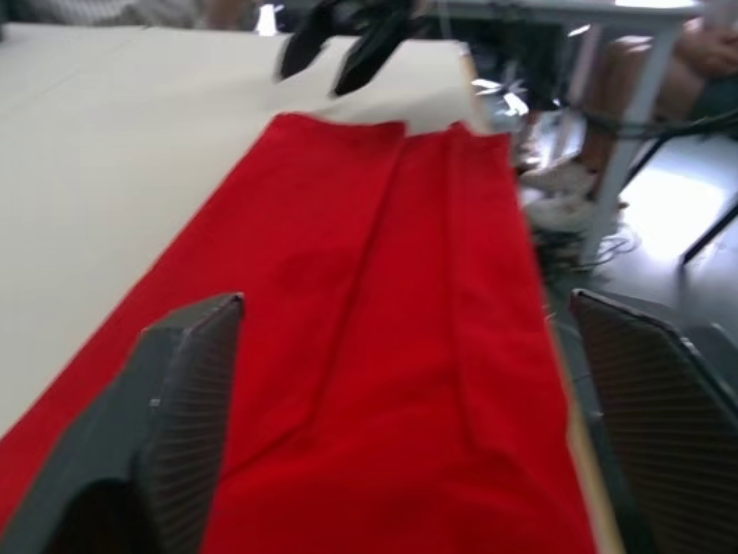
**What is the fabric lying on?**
A white tabletop

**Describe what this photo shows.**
A red piece of fabric lies on a white table between two dark ridged gripper fingers, with another dark gripper at the top and part of a seated person in the background.

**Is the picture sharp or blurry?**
The picture is rather soft and blurry, especially in the background.

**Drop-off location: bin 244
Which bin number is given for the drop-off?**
Bin 244

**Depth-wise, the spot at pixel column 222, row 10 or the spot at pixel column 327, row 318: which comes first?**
The nearer one is the spot at pixel column 327, row 318.

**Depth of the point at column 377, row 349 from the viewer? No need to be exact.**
About 23 cm from the camera.

